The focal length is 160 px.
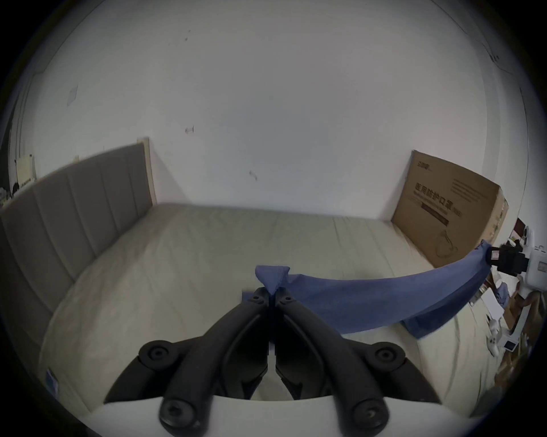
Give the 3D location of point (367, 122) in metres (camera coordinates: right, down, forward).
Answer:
(0.478, -0.495, 0.643)

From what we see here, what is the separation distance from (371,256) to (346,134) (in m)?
0.581

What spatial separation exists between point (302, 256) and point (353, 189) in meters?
0.535

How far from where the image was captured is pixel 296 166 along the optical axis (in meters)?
0.760

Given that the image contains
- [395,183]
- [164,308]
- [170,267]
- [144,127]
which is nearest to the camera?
[164,308]

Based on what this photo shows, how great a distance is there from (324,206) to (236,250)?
558 mm

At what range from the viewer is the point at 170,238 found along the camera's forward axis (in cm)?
53.8

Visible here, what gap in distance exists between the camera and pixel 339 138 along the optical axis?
0.691 m

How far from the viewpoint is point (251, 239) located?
0.594m

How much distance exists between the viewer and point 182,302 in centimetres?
32.3

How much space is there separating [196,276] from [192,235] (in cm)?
21.5

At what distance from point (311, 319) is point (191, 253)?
0.510 m

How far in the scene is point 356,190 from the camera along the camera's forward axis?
0.826 m

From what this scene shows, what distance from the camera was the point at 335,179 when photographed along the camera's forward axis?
794 millimetres

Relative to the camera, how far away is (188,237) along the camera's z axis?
0.557 m

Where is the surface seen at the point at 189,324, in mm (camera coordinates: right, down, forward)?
(-187, 233, 276)

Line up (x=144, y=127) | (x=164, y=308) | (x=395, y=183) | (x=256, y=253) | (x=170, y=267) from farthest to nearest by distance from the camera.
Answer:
(x=395, y=183)
(x=144, y=127)
(x=256, y=253)
(x=170, y=267)
(x=164, y=308)

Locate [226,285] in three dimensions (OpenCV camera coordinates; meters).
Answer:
(-0.127, 0.175, 0.396)

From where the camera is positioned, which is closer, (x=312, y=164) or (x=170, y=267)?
(x=170, y=267)

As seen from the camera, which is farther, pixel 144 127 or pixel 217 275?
pixel 144 127

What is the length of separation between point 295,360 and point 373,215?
1051 millimetres

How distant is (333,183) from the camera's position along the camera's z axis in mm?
806

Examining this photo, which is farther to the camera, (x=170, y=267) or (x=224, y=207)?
(x=224, y=207)
